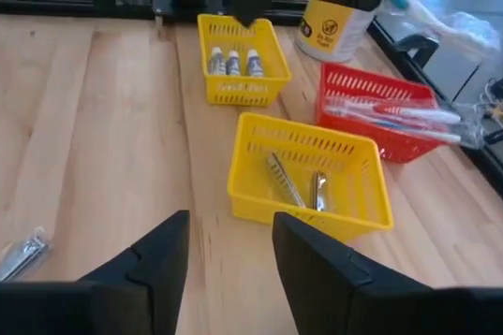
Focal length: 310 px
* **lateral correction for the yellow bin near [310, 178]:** right
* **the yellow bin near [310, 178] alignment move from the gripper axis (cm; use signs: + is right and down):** [11, 8]
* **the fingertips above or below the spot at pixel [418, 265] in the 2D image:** above
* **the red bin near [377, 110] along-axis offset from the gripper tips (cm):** 30
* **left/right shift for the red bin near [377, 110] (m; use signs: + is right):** 0.21
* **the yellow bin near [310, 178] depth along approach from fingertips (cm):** 24
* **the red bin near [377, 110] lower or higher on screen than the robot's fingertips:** higher
